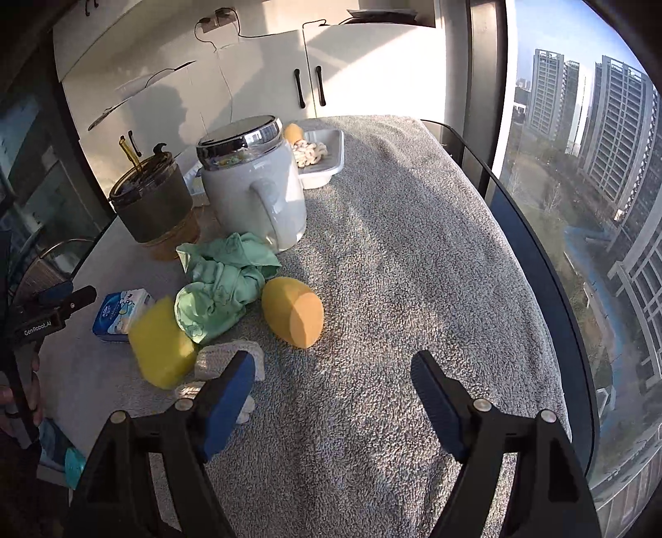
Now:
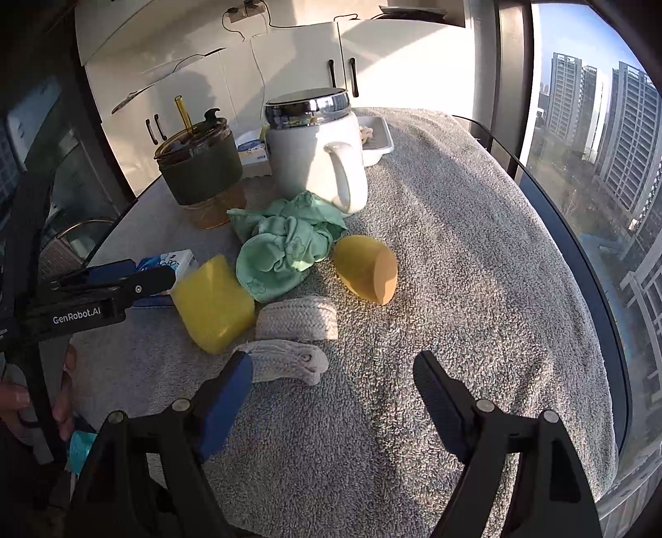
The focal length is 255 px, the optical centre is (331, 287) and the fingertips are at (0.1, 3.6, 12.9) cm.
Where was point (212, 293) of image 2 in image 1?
[158, 335]
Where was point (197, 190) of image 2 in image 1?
[149, 228]
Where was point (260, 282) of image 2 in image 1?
[198, 325]
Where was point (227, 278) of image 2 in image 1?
[170, 321]
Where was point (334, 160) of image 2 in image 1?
[263, 198]
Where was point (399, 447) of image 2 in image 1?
[317, 483]
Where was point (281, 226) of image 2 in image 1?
[211, 273]
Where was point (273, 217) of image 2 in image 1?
[207, 262]
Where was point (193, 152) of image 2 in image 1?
[142, 192]
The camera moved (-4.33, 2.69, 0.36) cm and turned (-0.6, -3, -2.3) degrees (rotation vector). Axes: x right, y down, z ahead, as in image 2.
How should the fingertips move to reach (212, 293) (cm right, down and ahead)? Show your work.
Match in image 1: (158, 335)
Lens distortion: too large to triangulate
Depth by eye ≈ 16.9 cm
Right of the camera ≈ -8.6 cm
Down from the camera ≈ 0.4 cm
Offset = (right, down, depth) - fingertips = (-8.6, 0.4, 16.9) - (0.1, 3.6, 12.9) = (-8.7, -3.2, 4.0) cm
Would closing now pinch that exact spot? no
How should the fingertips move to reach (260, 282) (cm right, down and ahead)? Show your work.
Match in image 1: (198, 325)
Lens distortion: too large to triangulate
Depth by eye ≈ 17.8 cm
Right of the camera ≈ -5.1 cm
Down from the camera ≈ -0.4 cm
Offset = (right, down, depth) - fingertips = (-5.1, -0.4, 17.8) - (0.1, 3.6, 12.9) = (-5.2, -4.0, 4.9) cm
Would closing now pinch that exact spot? no
